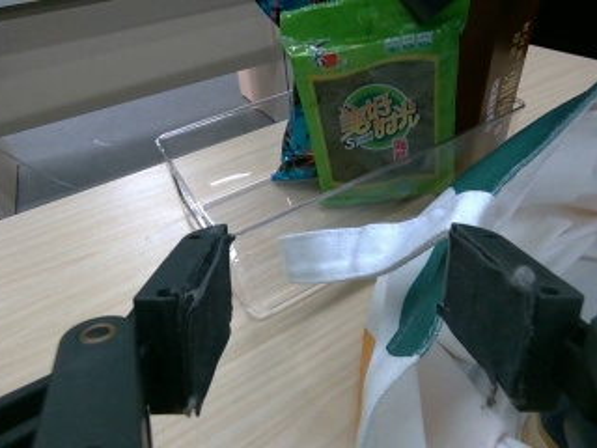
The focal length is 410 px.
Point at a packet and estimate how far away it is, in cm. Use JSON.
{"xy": [374, 103], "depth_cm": 28.2}
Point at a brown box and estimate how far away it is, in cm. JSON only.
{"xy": [491, 56], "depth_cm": 26.2}
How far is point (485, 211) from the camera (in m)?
0.133
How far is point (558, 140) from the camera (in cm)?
16.2
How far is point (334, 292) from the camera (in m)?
0.290
